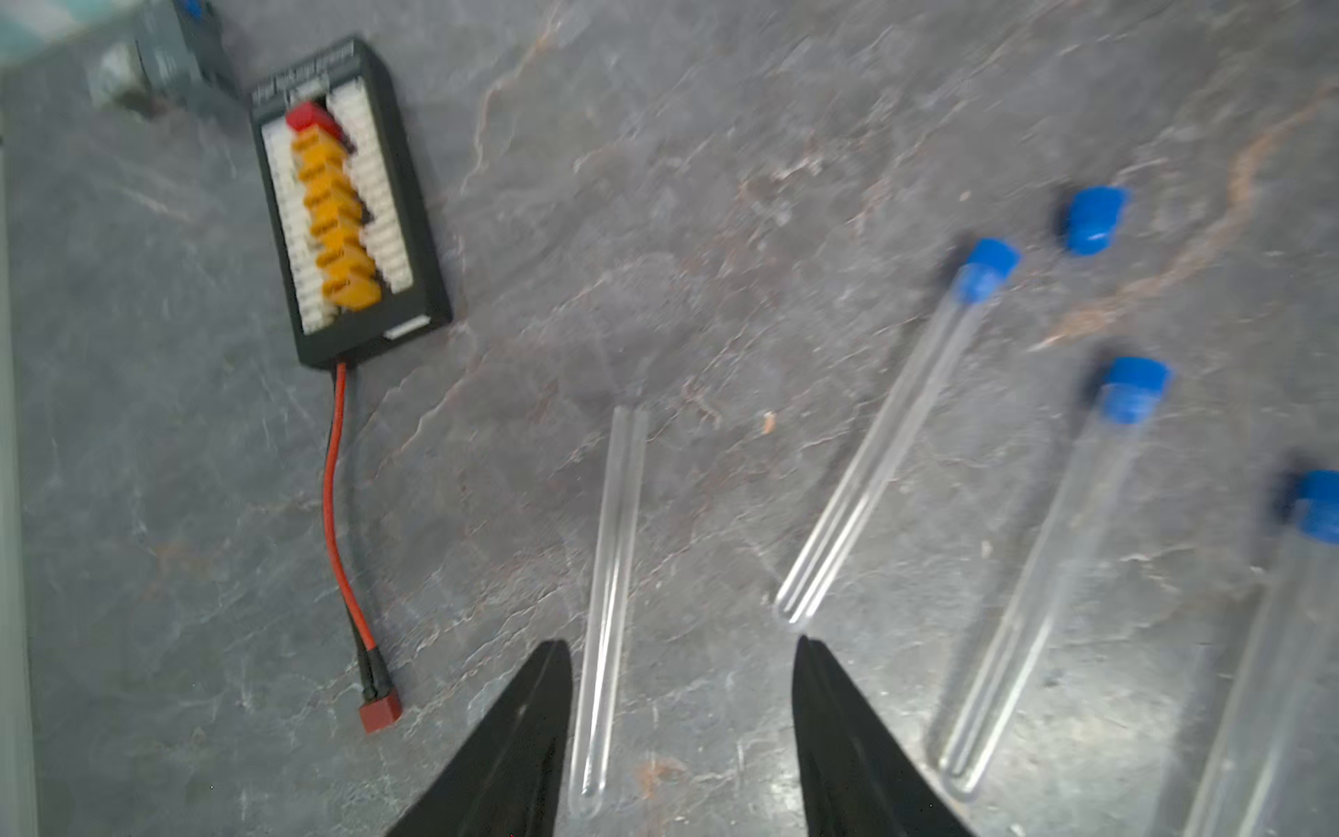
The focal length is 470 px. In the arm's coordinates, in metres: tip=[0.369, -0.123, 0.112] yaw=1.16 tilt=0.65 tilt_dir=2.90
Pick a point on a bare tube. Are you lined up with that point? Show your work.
Bare tube: at (611, 579)
Spot straight below the gripper: (708, 581)
Offset right in the image ≈ -0.041 m
Offset up in the image ≈ -0.001 m
Image right, in the arm's axes = (cos(yaw), sin(yaw)) = (cos(1.16), sin(1.16)) = (0.399, 0.917)
Image up, in the arm's axes = (-sin(yaw), cos(yaw)) = (-0.917, 0.399)
Move = offset right · image right + offset up · image up = -0.041 · (0.399, 0.917) + (-0.001) · (-0.917, 0.399) = (-0.015, -0.038) m
New position = tip + move = (0.369, -0.123) + (-0.015, -0.038) = (0.354, -0.161) m
Length of the move = √((-0.015)² + (-0.038)²) = 0.041 m
Lined up (within 0.02 m)? 0.041 ≥ 0.02, so no
